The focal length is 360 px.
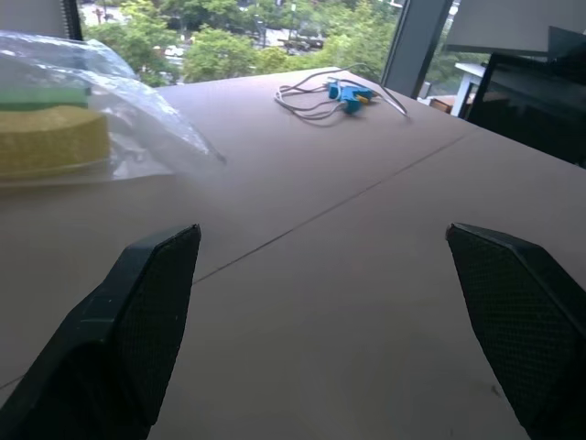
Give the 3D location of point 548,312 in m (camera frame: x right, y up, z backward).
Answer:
(0.045, -0.016, -0.063)

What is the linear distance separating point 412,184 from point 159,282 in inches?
17.13

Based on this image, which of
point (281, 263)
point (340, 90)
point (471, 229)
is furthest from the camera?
point (340, 90)

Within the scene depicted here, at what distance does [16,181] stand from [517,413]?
377 mm

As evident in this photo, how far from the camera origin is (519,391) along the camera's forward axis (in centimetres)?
7.0

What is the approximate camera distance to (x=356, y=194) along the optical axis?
0.418 metres

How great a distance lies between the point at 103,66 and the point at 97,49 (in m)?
0.051

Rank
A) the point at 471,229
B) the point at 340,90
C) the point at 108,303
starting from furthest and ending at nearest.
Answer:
the point at 340,90
the point at 471,229
the point at 108,303

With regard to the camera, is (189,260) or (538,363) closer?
(538,363)

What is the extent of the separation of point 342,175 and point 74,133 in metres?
0.291

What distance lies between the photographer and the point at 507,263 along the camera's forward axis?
0.247 feet

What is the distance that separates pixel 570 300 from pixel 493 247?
0.020 m

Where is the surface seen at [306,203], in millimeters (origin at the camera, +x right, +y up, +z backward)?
(13, 18, -385)

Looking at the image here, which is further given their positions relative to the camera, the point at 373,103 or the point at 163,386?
the point at 373,103

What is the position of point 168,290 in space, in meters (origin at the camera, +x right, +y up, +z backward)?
(-0.027, -0.015, -0.076)

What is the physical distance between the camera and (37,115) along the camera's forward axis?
30.9 cm

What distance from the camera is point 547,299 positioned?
0.210 feet

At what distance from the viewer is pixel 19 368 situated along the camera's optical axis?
0.192 m

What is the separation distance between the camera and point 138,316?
0.207 feet

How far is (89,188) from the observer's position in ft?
1.127

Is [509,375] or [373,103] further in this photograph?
[373,103]

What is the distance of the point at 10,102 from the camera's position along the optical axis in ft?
1.002
